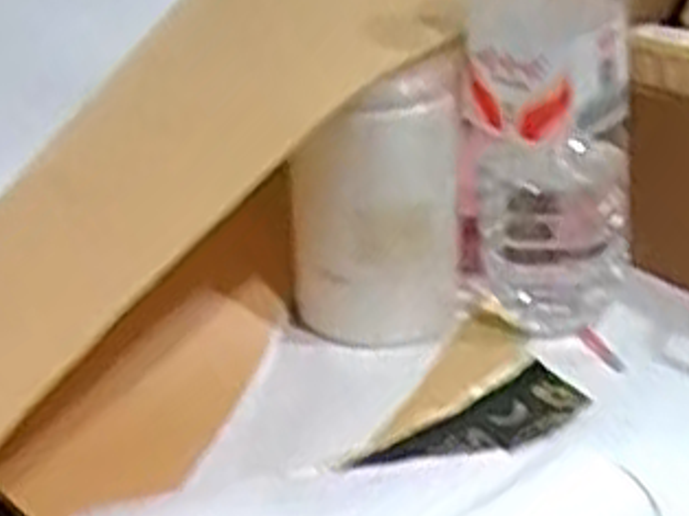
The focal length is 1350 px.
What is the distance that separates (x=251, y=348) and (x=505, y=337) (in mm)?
128

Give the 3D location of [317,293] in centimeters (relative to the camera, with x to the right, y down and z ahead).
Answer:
(-1.4, 1.8, 69.0)

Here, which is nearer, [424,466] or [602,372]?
[424,466]

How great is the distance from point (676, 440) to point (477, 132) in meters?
0.170

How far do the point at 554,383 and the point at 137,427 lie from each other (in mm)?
194

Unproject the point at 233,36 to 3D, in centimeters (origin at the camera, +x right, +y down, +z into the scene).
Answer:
(-5.6, -11.1, 67.6)

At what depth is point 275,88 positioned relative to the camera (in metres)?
0.689

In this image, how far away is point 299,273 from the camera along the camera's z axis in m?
0.683

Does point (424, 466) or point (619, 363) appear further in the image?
point (619, 363)

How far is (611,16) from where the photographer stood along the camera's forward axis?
0.608 meters

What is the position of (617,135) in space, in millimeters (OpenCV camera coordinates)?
(127, -58, 644)

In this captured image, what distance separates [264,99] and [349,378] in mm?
148

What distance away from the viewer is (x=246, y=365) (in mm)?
674

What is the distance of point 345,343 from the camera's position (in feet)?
2.281

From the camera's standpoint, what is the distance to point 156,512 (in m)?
0.574

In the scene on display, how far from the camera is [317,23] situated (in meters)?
0.689

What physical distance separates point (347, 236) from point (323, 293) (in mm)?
49

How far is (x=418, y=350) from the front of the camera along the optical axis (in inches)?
27.25

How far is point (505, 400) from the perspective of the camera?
0.617 meters

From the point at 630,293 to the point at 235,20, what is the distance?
23.7 centimetres

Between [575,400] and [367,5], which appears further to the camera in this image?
[367,5]
